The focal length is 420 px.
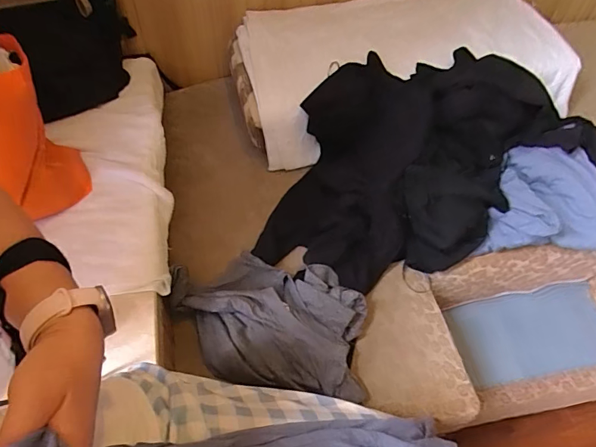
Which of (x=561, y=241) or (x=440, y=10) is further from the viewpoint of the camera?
(x=440, y=10)

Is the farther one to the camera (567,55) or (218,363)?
(567,55)

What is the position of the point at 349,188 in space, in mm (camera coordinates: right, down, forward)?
(90, -63, 754)

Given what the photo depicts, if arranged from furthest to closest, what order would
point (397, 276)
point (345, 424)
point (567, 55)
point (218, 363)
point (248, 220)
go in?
point (567, 55), point (248, 220), point (397, 276), point (218, 363), point (345, 424)

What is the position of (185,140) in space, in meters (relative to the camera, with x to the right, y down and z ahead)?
(-0.262, -0.191, 0.959)

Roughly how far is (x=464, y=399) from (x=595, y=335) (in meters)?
0.37

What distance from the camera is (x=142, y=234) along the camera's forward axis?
0.65 m

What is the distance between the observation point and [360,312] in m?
0.64

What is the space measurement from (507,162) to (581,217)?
0.483 feet

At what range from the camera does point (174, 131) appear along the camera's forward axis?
972mm

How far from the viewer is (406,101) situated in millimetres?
794

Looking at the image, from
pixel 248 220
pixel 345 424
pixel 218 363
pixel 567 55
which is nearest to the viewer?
pixel 345 424

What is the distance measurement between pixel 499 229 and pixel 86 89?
886mm

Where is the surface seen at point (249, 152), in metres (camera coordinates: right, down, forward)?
(-0.106, -0.153, 0.909)

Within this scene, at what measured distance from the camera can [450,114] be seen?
755 mm

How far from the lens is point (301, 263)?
2.401ft

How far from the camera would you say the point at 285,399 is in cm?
48.9

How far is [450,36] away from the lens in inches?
37.84

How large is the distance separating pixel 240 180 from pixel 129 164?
22.1 centimetres

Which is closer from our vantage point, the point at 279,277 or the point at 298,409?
the point at 298,409

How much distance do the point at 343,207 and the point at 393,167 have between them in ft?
0.36

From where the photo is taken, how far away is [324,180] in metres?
0.80

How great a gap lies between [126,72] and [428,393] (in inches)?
34.88
